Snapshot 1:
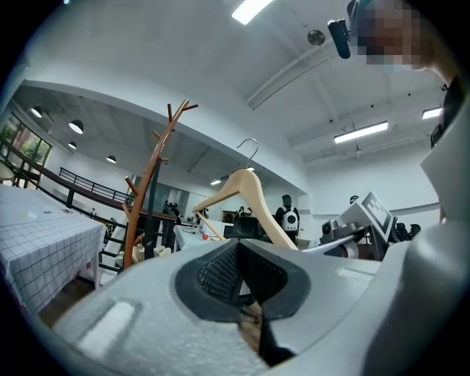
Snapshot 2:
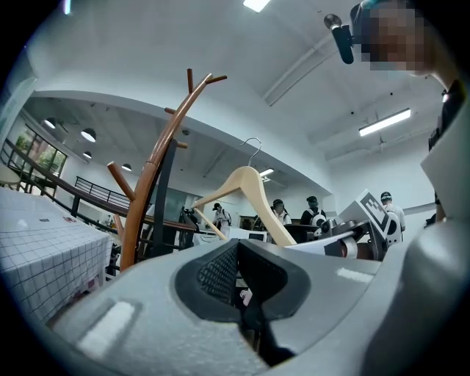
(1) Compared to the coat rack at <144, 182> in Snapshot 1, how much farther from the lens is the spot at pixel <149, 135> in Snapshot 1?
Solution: 2.98 m.
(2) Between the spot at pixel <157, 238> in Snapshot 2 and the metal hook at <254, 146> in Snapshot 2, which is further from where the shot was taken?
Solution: The metal hook at <254, 146> in Snapshot 2.
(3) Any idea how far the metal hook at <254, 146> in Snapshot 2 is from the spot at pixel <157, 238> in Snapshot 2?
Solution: 1.54 m.
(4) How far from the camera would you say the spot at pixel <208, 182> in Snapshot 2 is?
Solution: 5.54 m.
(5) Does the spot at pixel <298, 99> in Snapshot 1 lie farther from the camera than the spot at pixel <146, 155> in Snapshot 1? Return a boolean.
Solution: False
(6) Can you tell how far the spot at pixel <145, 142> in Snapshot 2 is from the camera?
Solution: 3.60 m.
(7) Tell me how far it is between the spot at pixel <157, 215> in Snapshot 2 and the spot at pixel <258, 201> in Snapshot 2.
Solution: 0.23 m.
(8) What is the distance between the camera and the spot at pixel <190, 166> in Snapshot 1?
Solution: 5.13 m.
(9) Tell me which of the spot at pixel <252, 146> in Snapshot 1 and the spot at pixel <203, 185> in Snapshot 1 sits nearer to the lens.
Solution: The spot at pixel <252, 146> in Snapshot 1.
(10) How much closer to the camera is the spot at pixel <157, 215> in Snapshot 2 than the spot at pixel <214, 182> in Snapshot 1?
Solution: 5.37 m.
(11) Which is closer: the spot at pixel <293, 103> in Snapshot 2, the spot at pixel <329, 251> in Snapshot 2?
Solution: The spot at pixel <329, 251> in Snapshot 2.
